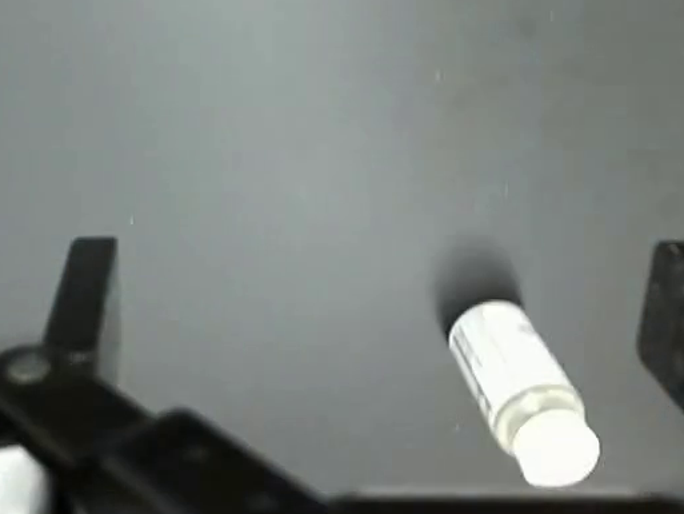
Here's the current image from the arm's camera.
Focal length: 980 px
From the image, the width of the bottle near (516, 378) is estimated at 0.05 meters.
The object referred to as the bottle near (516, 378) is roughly 0.11 meters long.
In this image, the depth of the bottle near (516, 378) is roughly 0.54 meters.
